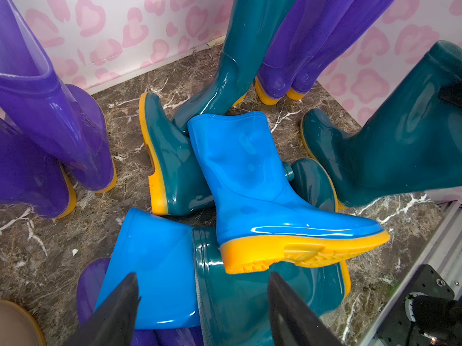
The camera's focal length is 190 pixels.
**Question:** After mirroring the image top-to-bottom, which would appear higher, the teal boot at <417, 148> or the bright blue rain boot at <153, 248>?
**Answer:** The bright blue rain boot

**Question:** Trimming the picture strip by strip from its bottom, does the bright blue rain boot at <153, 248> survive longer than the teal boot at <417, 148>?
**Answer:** No

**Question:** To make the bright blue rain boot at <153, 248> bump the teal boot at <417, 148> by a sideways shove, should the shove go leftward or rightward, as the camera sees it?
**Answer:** Rightward

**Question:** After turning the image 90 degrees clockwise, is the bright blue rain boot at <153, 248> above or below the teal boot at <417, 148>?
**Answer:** Above

